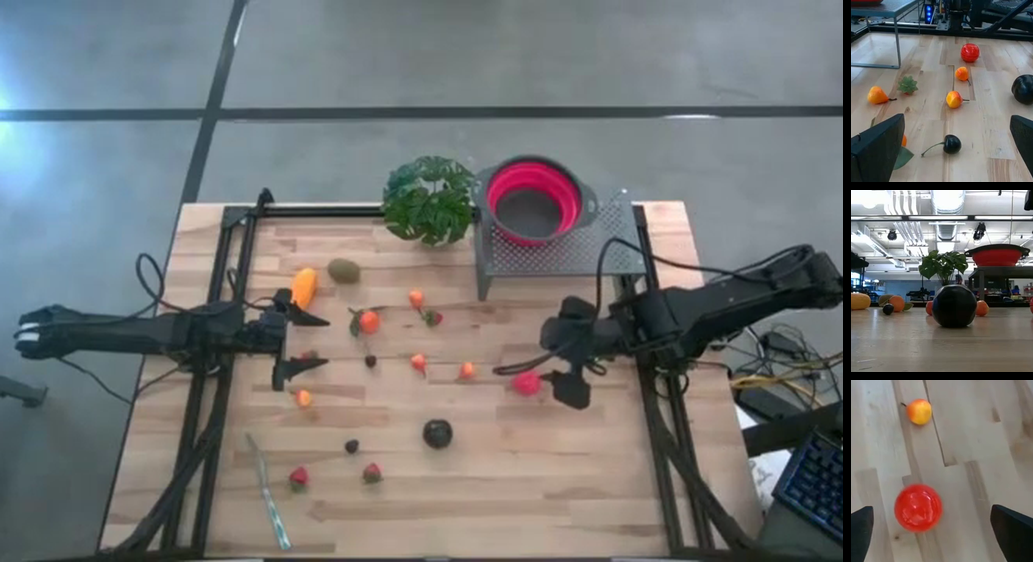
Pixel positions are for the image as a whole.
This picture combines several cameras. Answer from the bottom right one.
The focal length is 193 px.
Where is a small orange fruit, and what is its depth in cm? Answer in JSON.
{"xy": [919, 412], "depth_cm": 23.6}
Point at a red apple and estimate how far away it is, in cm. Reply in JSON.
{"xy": [918, 507], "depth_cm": 20.6}
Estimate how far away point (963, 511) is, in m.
0.239
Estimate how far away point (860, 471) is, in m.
0.252
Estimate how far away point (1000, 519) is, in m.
0.096
